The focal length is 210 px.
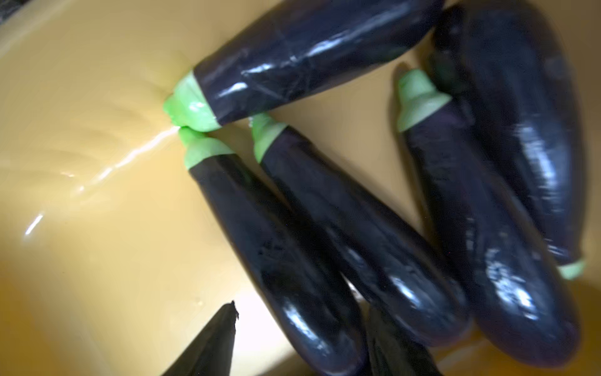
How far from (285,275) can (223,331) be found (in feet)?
0.117

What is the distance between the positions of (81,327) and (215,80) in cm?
19.1

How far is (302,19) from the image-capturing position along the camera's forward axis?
9.1 centimetres

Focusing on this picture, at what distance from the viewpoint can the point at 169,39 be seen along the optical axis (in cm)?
8.8

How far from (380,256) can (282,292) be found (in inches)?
1.97

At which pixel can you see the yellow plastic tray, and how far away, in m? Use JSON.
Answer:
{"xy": [82, 228], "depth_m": 0.146}

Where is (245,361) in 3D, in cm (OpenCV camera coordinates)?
(-3.7, 11.2, 15.1)

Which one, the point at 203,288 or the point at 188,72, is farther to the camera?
the point at 203,288

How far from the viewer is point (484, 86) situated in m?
0.101

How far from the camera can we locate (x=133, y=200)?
14.3 cm

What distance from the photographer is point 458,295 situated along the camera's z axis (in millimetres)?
101

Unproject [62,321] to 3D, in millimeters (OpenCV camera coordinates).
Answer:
(-171, 87, 153)

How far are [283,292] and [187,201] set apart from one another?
0.087m

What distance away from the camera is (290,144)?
11.4 cm

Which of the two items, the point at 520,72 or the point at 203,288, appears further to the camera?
the point at 203,288

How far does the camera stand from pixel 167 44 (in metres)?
0.090

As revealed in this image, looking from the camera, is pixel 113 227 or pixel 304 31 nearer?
pixel 304 31

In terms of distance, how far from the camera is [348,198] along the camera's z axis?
0.107 metres
